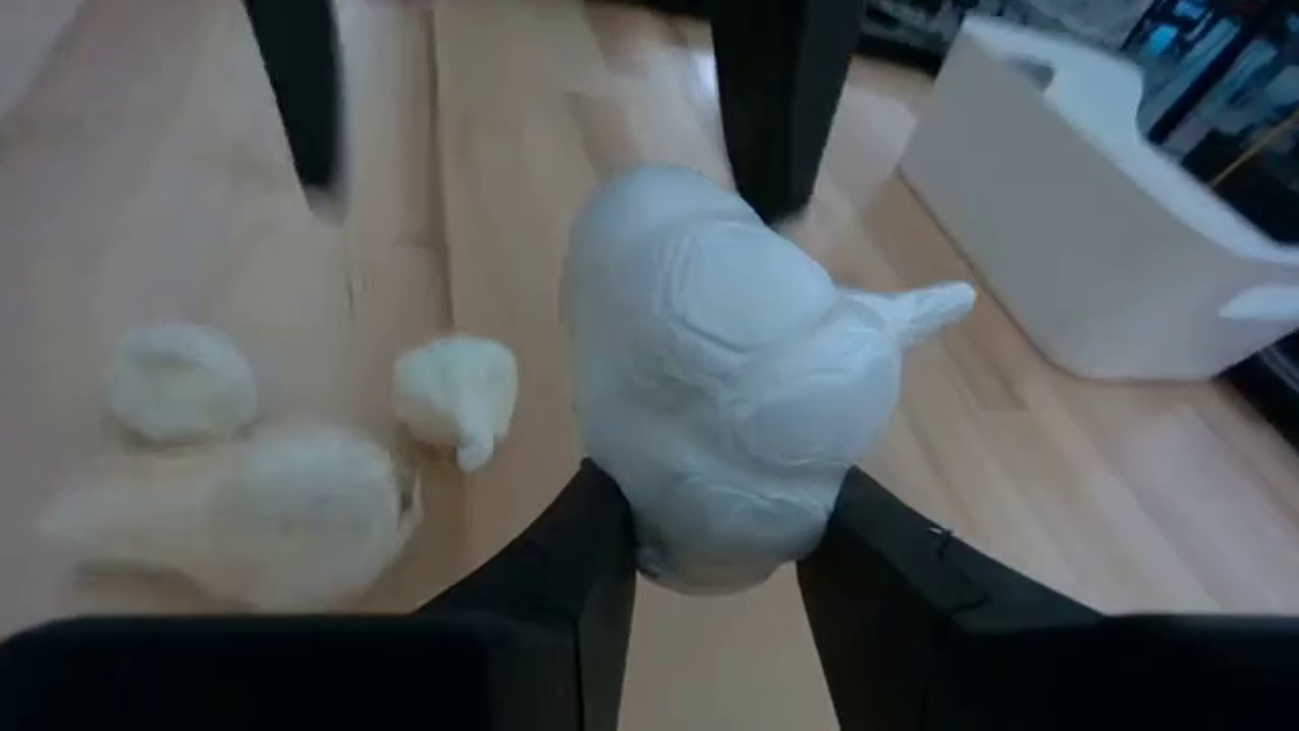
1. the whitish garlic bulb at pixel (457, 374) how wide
roughly 3.1 cm
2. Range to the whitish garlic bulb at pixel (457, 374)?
roughly 17.2 cm
